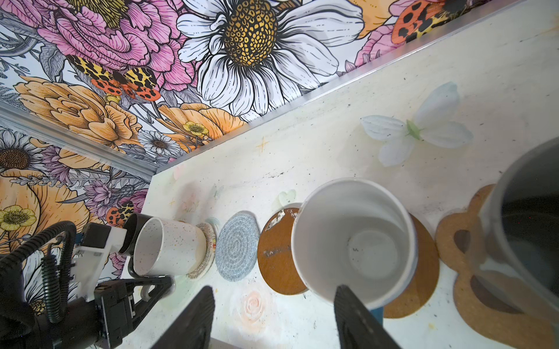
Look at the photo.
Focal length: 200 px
Please report the left/right offset of the grey-blue coaster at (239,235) from the gripper. No need to be exact. Answer: About 2 inches to the left.
Camera-to-grey-blue coaster range? No need to be exact. Answer: Around 14 inches.
